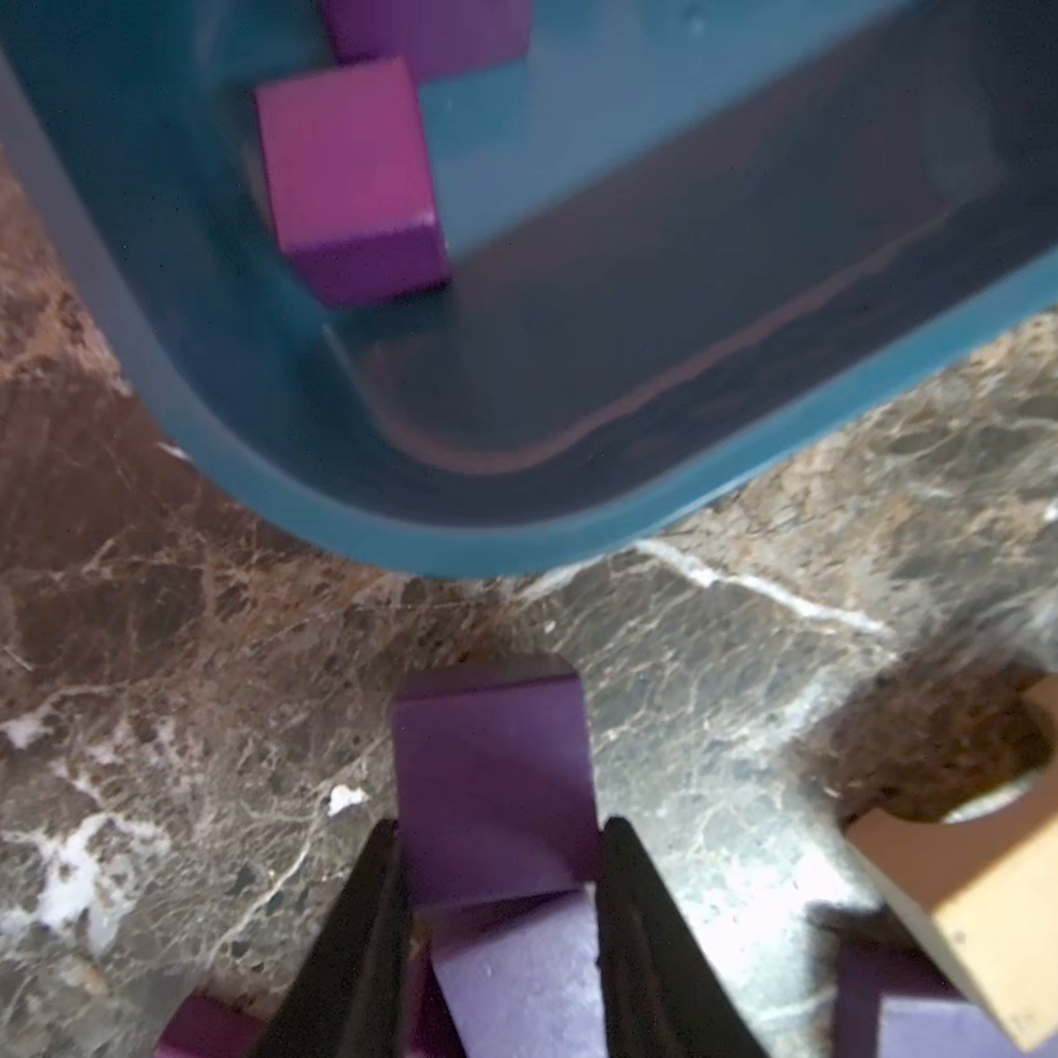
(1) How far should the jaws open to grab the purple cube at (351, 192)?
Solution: 3 cm.
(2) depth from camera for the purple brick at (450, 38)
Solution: 13 cm.
